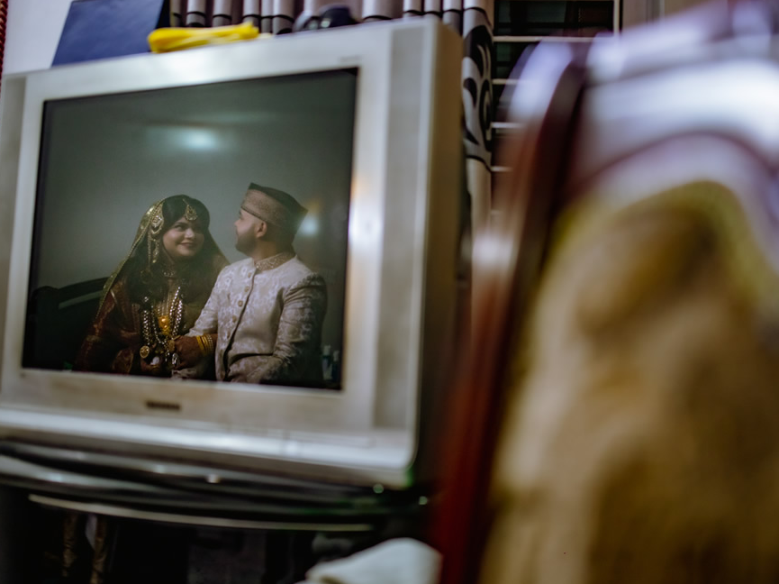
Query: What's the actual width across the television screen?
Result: 37.7 centimetres
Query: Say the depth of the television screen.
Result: 77.8 centimetres
